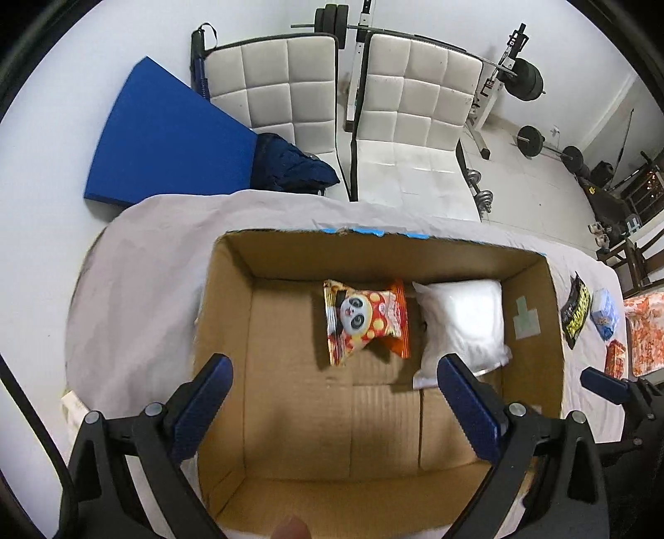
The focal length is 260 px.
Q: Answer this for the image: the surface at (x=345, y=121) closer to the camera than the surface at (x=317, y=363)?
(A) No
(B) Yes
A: (A) No
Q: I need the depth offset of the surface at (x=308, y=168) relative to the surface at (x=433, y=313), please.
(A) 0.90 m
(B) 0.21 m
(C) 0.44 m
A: (C) 0.44 m
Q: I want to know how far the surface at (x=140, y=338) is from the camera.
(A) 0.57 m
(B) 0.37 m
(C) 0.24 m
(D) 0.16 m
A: (C) 0.24 m
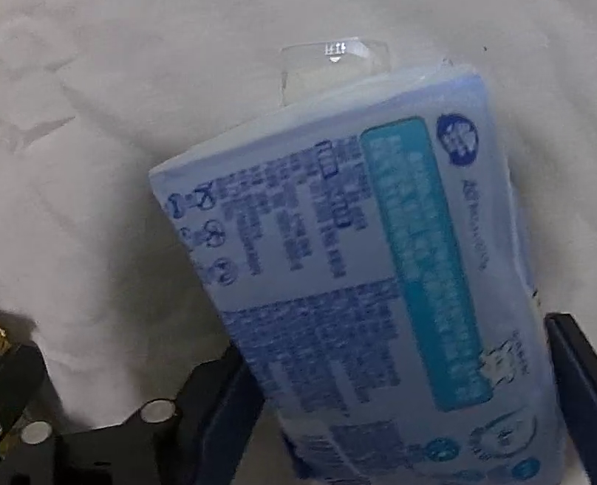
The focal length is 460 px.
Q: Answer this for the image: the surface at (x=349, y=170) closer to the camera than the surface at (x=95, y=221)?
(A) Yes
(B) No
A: (A) Yes
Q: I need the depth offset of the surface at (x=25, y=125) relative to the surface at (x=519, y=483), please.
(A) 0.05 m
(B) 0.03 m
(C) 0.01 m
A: (B) 0.03 m
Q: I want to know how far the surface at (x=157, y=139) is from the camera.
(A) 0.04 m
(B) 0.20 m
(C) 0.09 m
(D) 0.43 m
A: (C) 0.09 m
